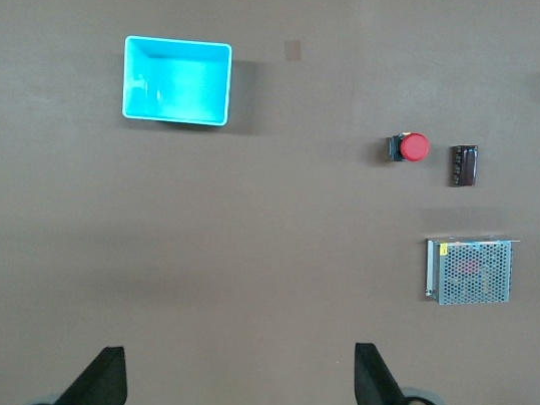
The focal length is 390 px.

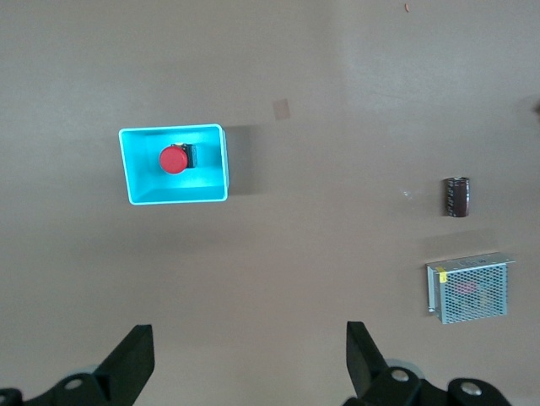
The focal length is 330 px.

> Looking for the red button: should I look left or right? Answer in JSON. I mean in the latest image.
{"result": "left"}
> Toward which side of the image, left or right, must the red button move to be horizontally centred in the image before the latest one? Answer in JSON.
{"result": "left"}
